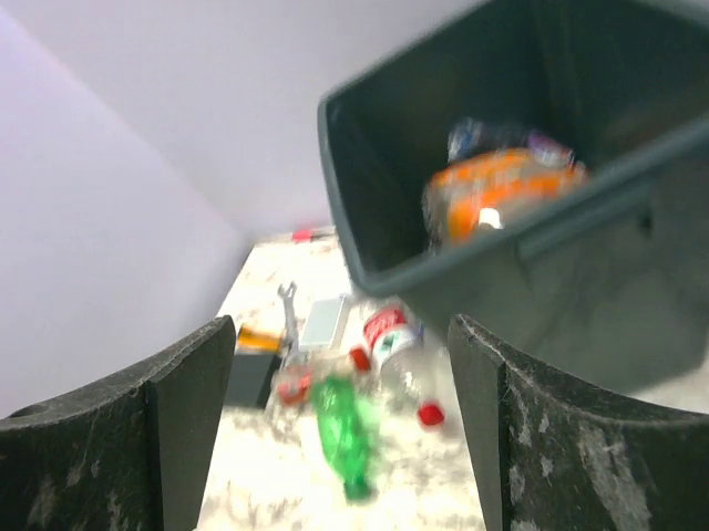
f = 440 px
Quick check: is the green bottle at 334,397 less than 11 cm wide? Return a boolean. True
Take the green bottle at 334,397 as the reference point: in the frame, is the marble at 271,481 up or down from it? Down
